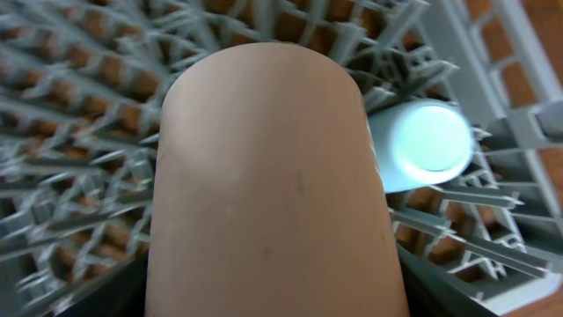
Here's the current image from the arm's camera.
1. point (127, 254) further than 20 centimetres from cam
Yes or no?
no
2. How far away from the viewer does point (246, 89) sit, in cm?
approximately 7.6 centimetres
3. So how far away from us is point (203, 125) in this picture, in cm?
approximately 7.6 centimetres
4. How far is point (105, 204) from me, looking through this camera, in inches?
approximately 10.9 inches
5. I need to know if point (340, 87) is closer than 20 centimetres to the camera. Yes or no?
yes
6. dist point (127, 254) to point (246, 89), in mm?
approximately 59 millimetres
